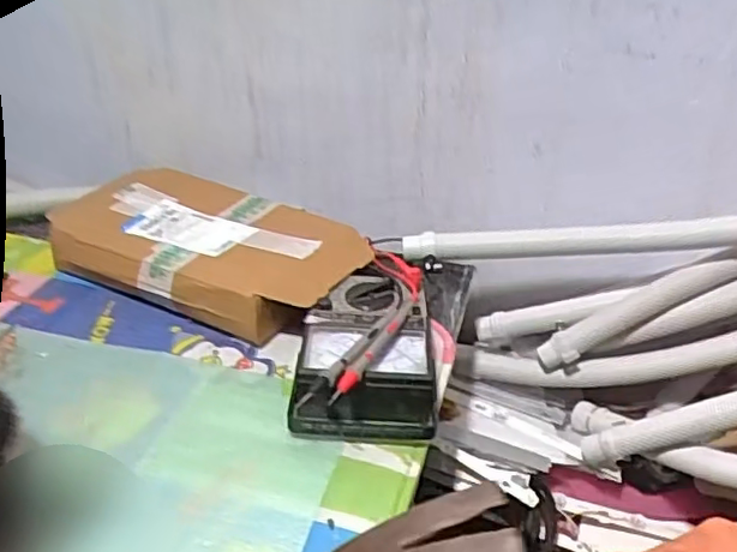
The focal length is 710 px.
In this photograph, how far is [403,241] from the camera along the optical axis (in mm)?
787

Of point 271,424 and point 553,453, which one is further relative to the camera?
point 553,453

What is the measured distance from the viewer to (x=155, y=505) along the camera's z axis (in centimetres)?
50.1

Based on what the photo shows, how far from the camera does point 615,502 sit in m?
0.822

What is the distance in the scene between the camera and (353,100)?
32.12 inches

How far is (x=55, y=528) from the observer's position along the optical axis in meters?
0.486

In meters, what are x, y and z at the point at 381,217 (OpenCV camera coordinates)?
(0.016, -0.073, 0.888)

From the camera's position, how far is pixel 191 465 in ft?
1.753

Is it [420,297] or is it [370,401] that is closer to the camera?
[370,401]

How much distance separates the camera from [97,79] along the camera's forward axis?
2.730 ft

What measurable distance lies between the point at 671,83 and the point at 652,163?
0.291 ft

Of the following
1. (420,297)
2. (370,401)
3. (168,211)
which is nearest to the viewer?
(370,401)

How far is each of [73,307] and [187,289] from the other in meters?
0.135

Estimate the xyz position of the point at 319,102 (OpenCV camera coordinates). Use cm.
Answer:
(-5.6, -20.1, 82.2)

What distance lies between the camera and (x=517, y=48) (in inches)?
29.81

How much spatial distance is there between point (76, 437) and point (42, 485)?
47mm

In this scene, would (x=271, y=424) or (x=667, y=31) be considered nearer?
(x=271, y=424)

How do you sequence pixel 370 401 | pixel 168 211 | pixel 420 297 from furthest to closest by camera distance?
pixel 168 211, pixel 420 297, pixel 370 401

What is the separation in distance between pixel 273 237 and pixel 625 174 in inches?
15.57

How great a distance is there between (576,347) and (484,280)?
0.431 ft

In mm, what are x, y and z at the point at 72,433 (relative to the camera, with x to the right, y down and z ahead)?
(-235, 125, 563)

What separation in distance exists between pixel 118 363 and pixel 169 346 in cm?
4.9

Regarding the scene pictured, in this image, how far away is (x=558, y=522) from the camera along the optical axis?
0.810m
